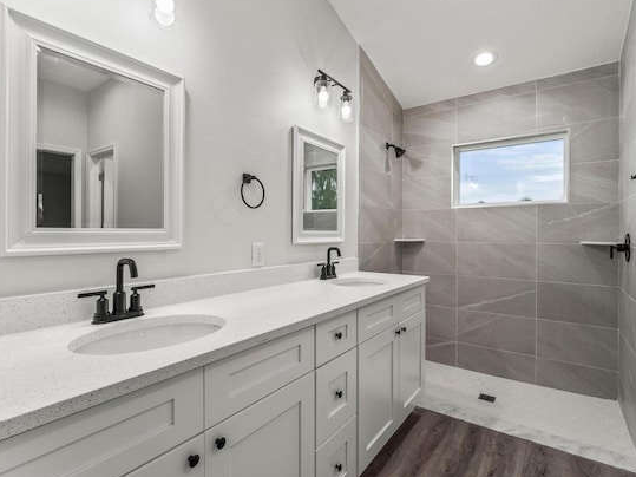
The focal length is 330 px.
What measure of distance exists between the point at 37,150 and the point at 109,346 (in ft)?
2.03

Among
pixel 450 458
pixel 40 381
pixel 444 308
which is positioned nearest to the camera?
pixel 40 381

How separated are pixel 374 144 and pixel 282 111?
3.52 feet

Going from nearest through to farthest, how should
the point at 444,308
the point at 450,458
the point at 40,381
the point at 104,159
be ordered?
the point at 40,381 < the point at 104,159 < the point at 450,458 < the point at 444,308

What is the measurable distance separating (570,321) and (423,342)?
4.06 feet

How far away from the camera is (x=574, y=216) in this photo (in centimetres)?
240

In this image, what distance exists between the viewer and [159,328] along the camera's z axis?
3.78ft

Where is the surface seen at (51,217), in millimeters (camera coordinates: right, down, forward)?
(-807, -63, 1028)

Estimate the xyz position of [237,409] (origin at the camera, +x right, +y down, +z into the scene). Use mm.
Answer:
(-216, 462, 913)

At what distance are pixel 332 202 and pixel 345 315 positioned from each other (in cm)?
103

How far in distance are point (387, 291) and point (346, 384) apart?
49 centimetres

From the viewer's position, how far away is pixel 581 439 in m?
1.88

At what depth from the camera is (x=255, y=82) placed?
168cm

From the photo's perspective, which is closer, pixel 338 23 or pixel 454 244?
pixel 338 23

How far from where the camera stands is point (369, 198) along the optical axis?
264 cm

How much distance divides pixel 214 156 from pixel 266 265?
603 millimetres

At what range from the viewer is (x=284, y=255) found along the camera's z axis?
74.2 inches

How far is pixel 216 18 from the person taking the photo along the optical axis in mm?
1492

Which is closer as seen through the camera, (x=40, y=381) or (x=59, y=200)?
(x=40, y=381)

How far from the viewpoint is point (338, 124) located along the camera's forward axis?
230cm

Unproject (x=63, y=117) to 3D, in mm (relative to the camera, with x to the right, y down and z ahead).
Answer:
(-790, -376, 1047)

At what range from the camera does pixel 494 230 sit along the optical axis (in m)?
2.71

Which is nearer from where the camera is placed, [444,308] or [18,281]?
[18,281]
